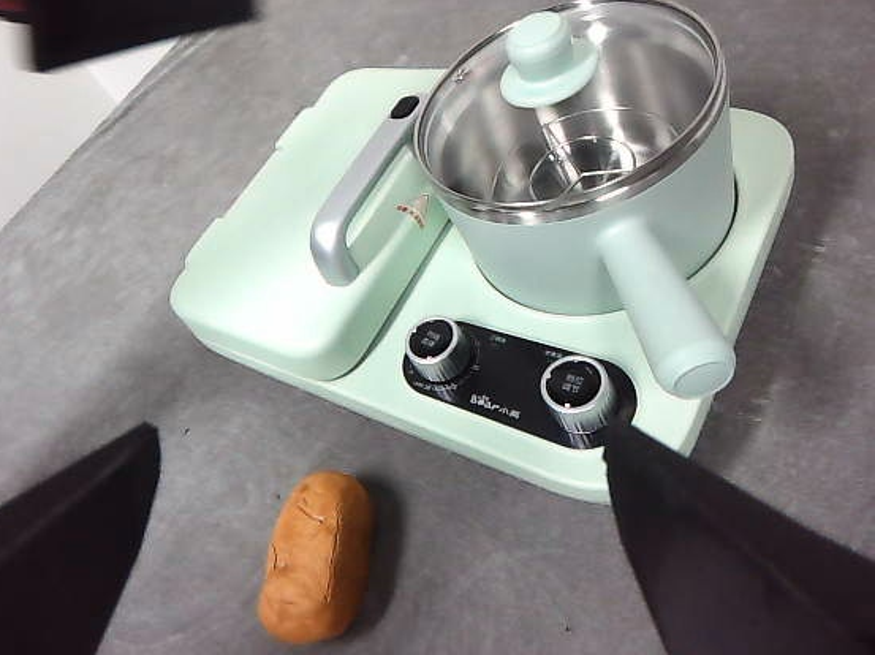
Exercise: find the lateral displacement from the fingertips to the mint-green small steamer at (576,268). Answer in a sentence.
Measured left/right from the fingertips, the mint-green small steamer at (576,268) sits 9.7 centimetres to the right.
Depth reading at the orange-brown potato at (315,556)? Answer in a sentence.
In this image, the depth of the orange-brown potato at (315,556) is roughly 37.7 centimetres.
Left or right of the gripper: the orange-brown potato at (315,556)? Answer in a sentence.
With respect to the fingers, the orange-brown potato at (315,556) is located on the left.
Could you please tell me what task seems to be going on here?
Possibly picking up the orange-brown object
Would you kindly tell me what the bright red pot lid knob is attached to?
The knob is mint green, not red; it's on a clear lid.
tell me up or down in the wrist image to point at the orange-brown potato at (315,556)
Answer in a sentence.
In the camera picture, the jaws need to travel toward the orange-brown potato at (315,556) by going down.
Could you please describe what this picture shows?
A mint-green cooking appliance with a lidded pot sits on a grey surface, with an orange-brown, potato-like object in front of it and dark gripper parts at the edges of the view.
